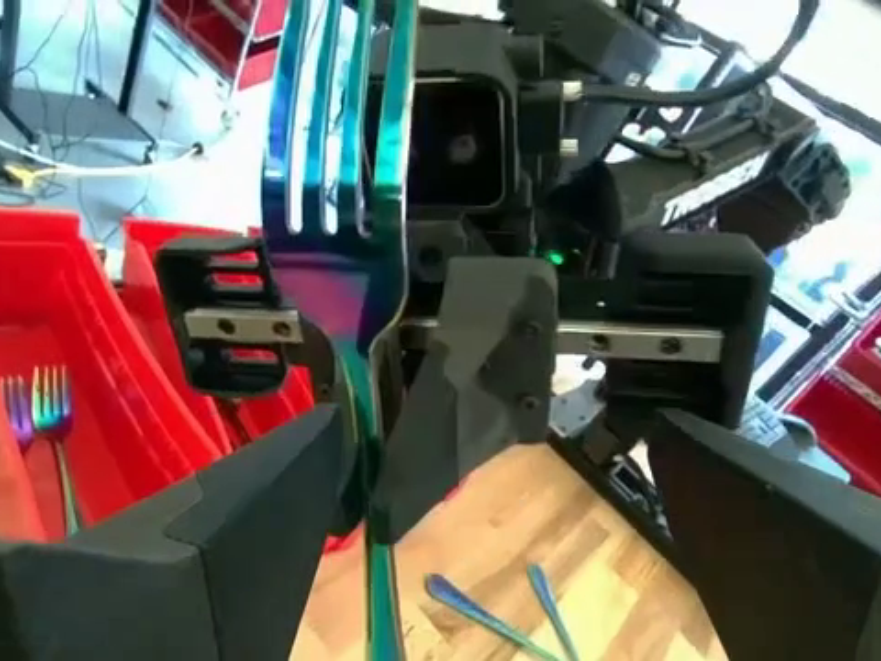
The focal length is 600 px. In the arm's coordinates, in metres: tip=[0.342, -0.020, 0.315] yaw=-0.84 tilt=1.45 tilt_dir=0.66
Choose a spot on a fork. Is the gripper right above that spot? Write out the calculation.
Fork: pixel (43, 414)
Spot straight below the gripper: (415, 539)
Offset right in the picture ≈ -0.164 m
Offset up in the picture ≈ 0.254 m
Picture right, in the arm's axes = (cos(yaw), sin(yaw)) = (cos(-0.84), sin(-0.84)) = (0.667, -0.745)
Picture up, in the arm's axes = (-sin(yaw), cos(yaw)) = (0.745, 0.667)
Move = offset right · picture right + offset up · picture up = -0.164 · (0.667, -0.745) + 0.254 · (0.745, 0.667) = (0.080, 0.292) m
New position = tip + move = (0.342, -0.020) + (0.080, 0.292) = (0.422, 0.272) m
Length of the move = √(0.080² + 0.292²) = 0.303 m
Lined up (within 0.02 m)? 0.303 ≥ 0.02, so no
